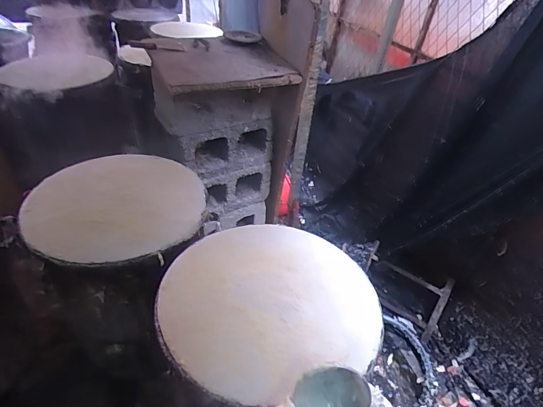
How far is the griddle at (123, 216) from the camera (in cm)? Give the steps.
Opposite edges: (19, 226), (205, 195)
Real span ≈ 43.5 cm
Span in the image = √((205 - 19)² + (226 - 195)²) = 189 px
Focal length ≈ 350 px
Distance from the camera = focal length · real span / span in the image = 350 · 43.5 / 189 = 80.6 cm
